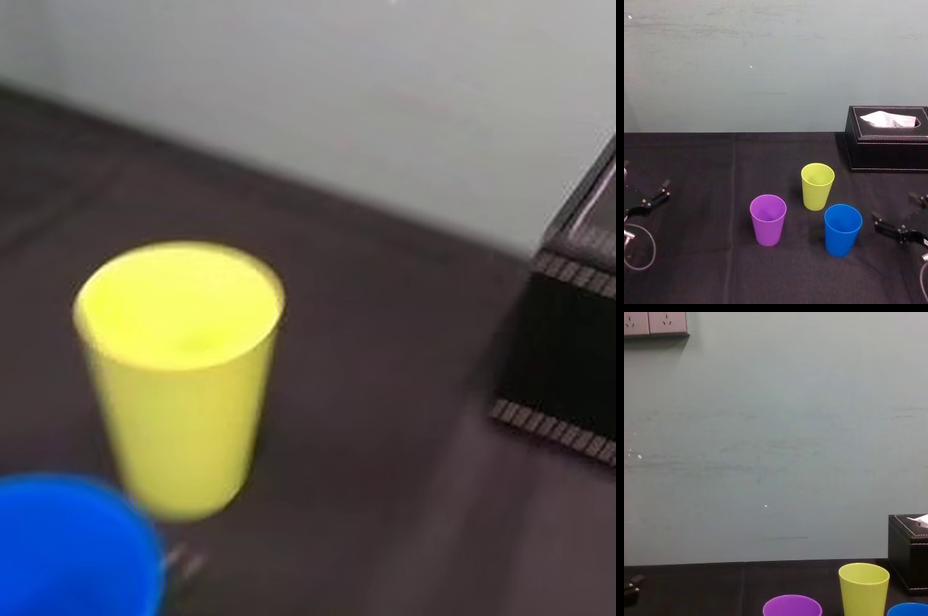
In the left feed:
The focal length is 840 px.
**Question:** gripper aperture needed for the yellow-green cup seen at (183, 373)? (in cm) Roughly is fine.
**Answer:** 6

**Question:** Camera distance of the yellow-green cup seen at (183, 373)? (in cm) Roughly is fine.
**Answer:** 25

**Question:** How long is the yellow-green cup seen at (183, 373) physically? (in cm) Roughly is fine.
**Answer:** 9

